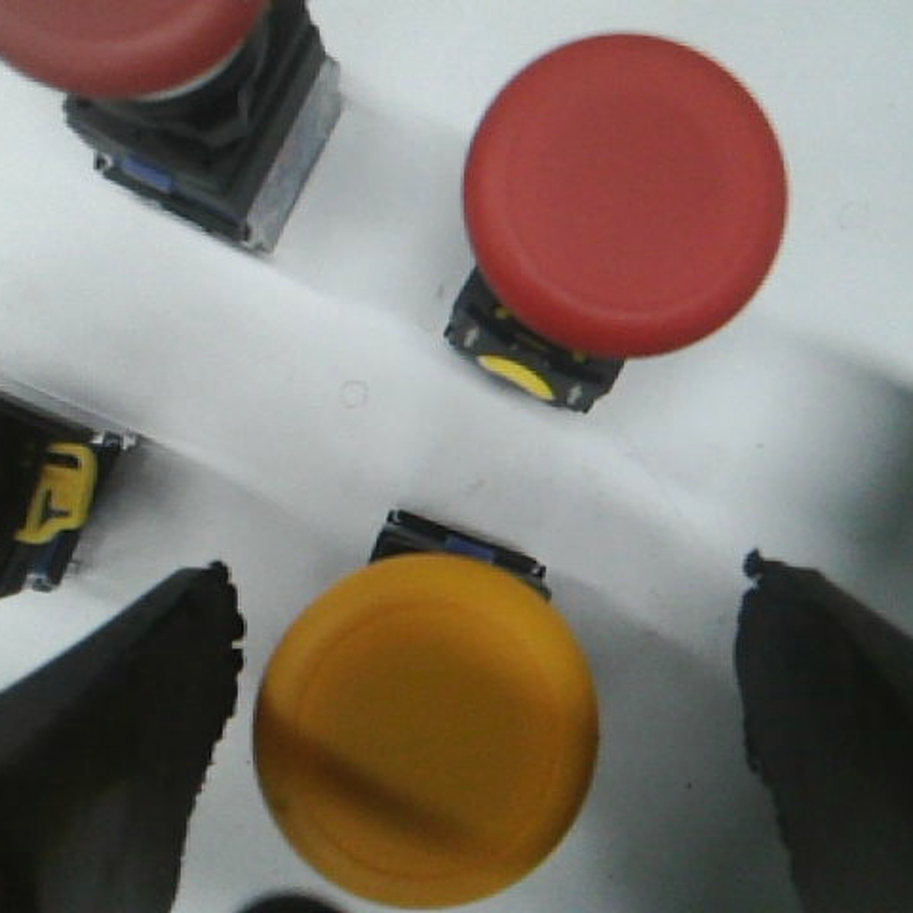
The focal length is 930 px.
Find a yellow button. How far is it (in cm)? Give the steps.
Location: (425, 721)
Endpoints: (255, 730), (596, 730)
Size in the image = 596 - 255 = 341 px
Real size ≈ 3.8 cm
Distance = focal length · real size / size in the image = 930 · 3.8 / 341 = 10.4 cm
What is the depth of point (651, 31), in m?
0.188
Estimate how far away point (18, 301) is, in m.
0.176
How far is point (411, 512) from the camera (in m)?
0.178
